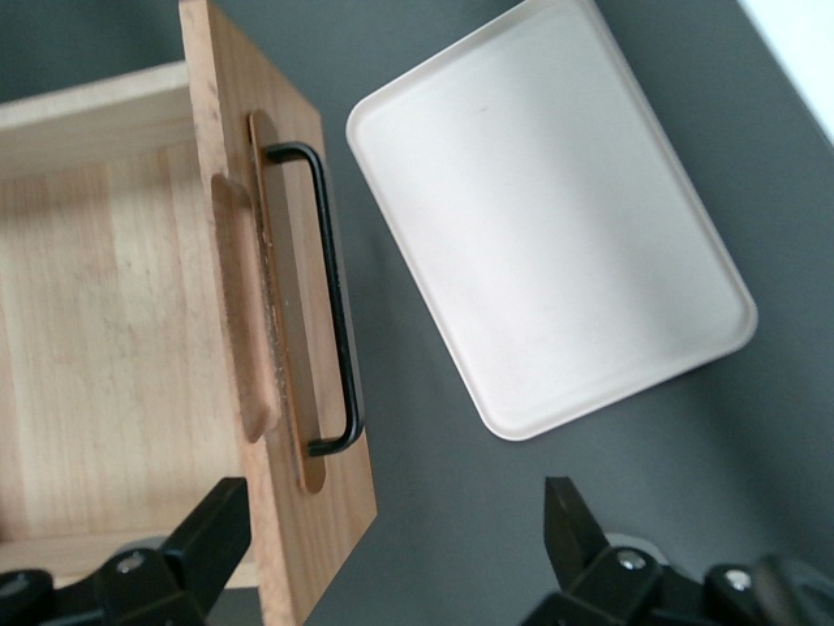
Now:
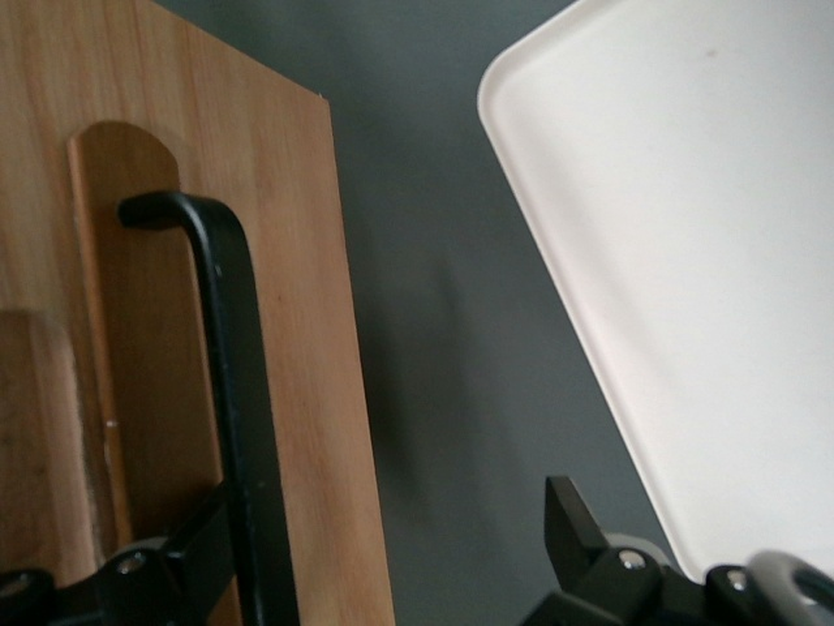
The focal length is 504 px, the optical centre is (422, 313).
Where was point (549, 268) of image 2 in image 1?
[396, 239]
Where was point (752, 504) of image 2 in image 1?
[522, 378]
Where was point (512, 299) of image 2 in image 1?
[374, 262]
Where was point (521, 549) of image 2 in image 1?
[387, 436]
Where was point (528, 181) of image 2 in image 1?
[381, 184]
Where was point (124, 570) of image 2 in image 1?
on the gripper
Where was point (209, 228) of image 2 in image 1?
moved
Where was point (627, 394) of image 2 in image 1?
[448, 318]
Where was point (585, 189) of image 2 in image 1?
[417, 189]
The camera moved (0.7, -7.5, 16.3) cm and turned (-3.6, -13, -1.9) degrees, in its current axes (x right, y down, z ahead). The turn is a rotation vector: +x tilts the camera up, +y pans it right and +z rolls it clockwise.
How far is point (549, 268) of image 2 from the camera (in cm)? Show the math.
Match in image 1: (396, 239)
Lens distortion: small
Without the rotation = (396, 239) rotated by (3.6, 13, 1.9) degrees = (515, 206)
Parallax in y = 206 - 268 = -62 px
Pixels from centre = 206 - 313 = -107 px
Depth = (focal length * move down - pixels from centre * move ahead) / parallax = (504 * (-7.5) - (-107) * 16.3) / (-62) = (-3780 - (-1744.1)) / (-62) = -2035.9 / (-62) = 32.8 cm
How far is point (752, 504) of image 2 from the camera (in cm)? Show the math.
Match in image 1: (522, 378)
Lens distortion: small
Without the rotation = (522, 378) rotated by (3.6, 13, 1.9) degrees = (646, 355)
Parallax in y = 355 - 504 = -149 px
Pixels from centre = 355 - 313 = 42 px
Depth = (focal length * move down - pixels from centre * move ahead) / parallax = (504 * (-7.5) - 42 * 16.3) / (-149) = (-3780 - 684.6) / (-149) = -4464.6 / (-149) = 30.0 cm
